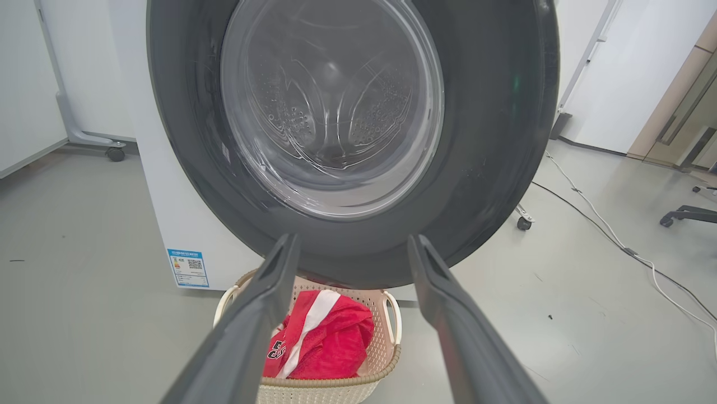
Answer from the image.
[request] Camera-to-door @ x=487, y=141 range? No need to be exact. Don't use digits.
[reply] two hundred sixty-nine millimetres
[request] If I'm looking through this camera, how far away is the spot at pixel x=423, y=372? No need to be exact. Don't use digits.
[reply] five hundred thirty-nine millimetres
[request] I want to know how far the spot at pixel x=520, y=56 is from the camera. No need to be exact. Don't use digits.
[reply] two hundred twenty-two millimetres
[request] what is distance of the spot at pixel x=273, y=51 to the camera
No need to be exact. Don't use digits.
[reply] three hundred eighty-eight millimetres
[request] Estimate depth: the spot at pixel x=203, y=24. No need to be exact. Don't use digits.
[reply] three hundred thirty-five millimetres
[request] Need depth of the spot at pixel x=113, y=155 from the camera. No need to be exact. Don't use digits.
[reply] nine hundred forty-six millimetres
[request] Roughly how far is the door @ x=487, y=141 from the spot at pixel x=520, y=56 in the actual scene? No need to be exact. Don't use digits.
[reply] seventy-five millimetres
